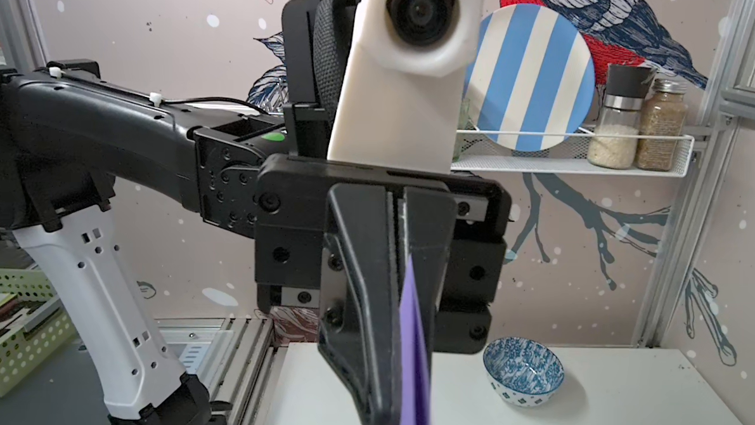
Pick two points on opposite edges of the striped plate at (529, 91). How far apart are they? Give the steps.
Actual size ≈ 19.9 cm
Edge pixels: (512, 149), (551, 10)
Apparent size = √((551 − 512)² + (149 − 10)²) = 144 px
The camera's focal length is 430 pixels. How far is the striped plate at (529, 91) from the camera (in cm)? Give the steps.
Depth = focal length × actual size / apparent size = 430 × 19.9 / 144 = 59.4 cm
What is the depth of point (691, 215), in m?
0.728
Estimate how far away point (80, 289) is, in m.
0.381
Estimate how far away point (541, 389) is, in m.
0.657
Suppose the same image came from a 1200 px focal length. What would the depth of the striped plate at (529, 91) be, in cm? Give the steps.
Depth = focal length × actual size / apparent size = 1200 × 19.9 / 144 = 165.8 cm
